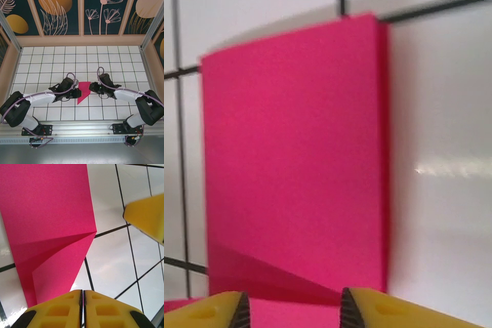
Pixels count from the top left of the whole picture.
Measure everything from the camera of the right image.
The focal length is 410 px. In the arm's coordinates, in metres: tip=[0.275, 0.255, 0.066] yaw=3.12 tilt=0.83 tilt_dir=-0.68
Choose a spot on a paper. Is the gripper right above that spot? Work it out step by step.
Paper: at (296, 166)
Where the gripper would land: (402, 263)
Offset right in the picture ≈ -0.040 m
Offset up in the picture ≈ 0.032 m
Picture right, in the arm's axes = (cos(yaw), sin(yaw)) = (cos(3.12), sin(3.12)) = (-1.000, 0.022)
Picture up, in the arm's axes = (-sin(yaw), cos(yaw)) = (-0.022, -1.000)
Move = offset right · picture right + offset up · picture up = -0.040 · (-1.000, 0.022) + 0.032 · (-0.022, -1.000) = (0.039, -0.033) m
New position = tip + move = (0.275, 0.255) + (0.039, -0.033) = (0.314, 0.222) m
Distance to move = √(0.039² + (-0.033)²) = 0.051 m
Lined up (within 0.02 m)? 0.051 ≥ 0.02, so no
